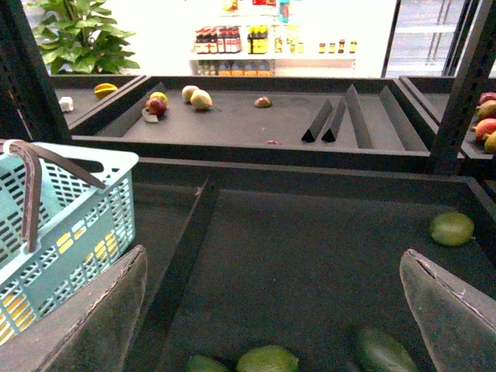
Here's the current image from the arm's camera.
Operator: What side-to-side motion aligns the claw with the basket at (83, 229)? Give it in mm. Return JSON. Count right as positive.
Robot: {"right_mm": -258}
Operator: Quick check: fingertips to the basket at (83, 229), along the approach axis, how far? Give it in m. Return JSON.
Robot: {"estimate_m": 0.295}
